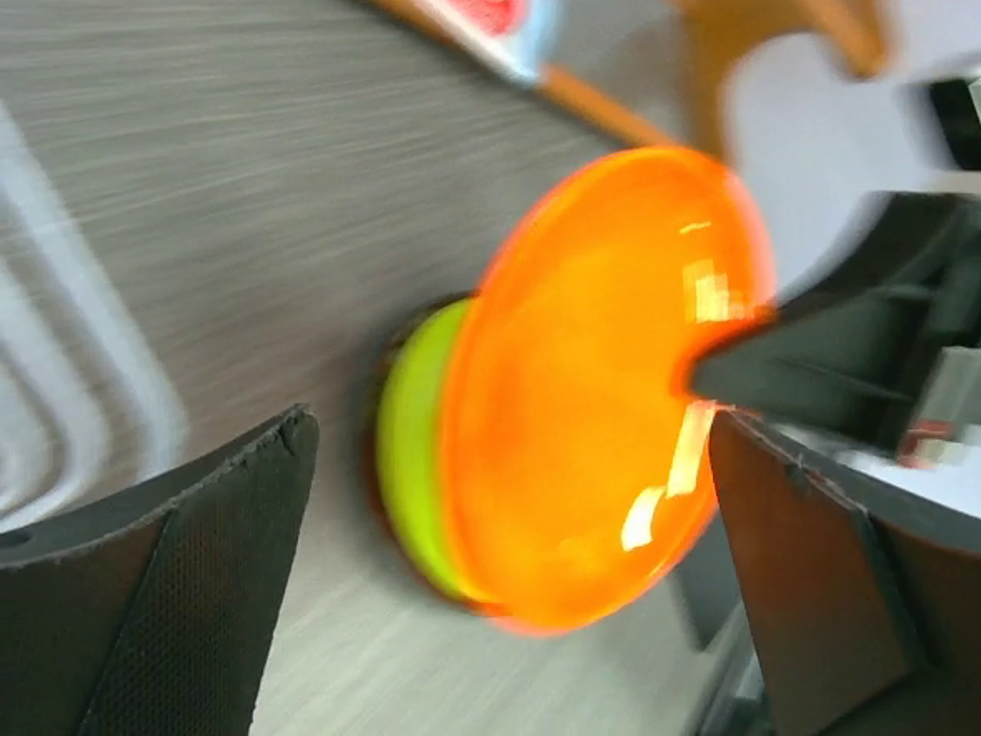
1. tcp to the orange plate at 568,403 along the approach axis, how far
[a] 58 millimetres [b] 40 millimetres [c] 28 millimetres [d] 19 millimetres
b
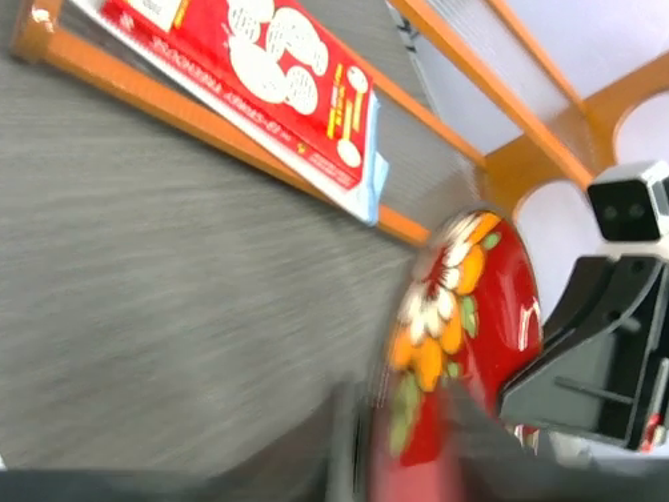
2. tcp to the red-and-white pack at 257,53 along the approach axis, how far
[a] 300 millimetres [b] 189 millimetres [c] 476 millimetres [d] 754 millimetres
a
